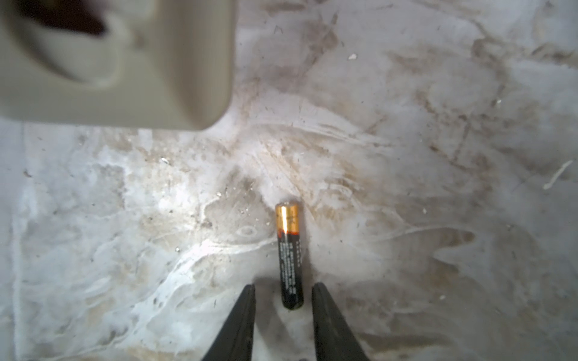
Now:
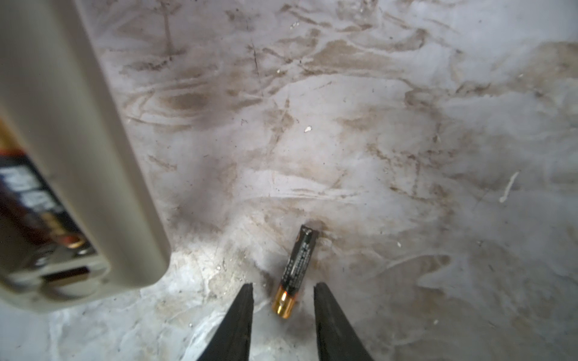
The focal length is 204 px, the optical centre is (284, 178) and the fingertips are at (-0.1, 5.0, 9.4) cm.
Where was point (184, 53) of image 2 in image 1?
out of view
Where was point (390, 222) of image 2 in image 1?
[421, 185]
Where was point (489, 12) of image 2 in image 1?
out of view
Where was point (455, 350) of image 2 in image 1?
[455, 328]
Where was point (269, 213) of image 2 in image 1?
[288, 145]
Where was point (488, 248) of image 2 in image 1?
[516, 234]
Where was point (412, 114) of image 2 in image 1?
[475, 68]
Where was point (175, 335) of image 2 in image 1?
[159, 257]
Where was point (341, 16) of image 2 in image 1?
out of view
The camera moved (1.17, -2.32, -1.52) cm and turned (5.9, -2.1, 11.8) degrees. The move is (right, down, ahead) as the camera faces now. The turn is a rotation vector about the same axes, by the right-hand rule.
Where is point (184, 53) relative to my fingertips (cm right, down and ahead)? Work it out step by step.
Match in image 1: out of view, so can't triangulate
Depth ≈ 12.2 cm
Right of the camera ≈ -6.0 cm
Down from the camera ≈ -7.1 cm
From the fingertips = (right, down, depth) − fingertips = (-6.0, -7.1, 12.2) − (-0.1, 5.0, 9.4) = (-5.9, -12.1, 2.8) cm
Would closing now pinch that exact spot? no
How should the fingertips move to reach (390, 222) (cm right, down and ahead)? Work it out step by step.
Match in image 1: (421, 185)
Lens distortion: small
With the camera's turn undone = (421, 185) rotated by (-5.9, 2.1, -11.8) degrees = (433, 177)
Disparity in y = 177 − 222 = -45 px
Pixels from centre = 177 − 178 = -1 px
Depth = (focal length × move down − pixels from centre × move ahead) / disparity = (204 × (-2.32) − (-1) × (-1.52)) / (-45) = (-473.28 − 1.52) / (-45) = -474.8 / (-45) = 10.6 cm
Right of the camera = (x − centre x) × depth / focal length = (390 − 284) × 10.6 / 204 = 5.5 cm
Down from the camera = (y − centre y) × depth / focal length = (222 − 178) × 10.6 / 204 = 2.3 cm
From the fingertips = (right, down, depth) − fingertips = (5.5, 2.3, 10.6) − (-0.1, 5.0, 9.4) = (5.6, -2.7, 1.2) cm
Would closing now pinch that exact spot? no
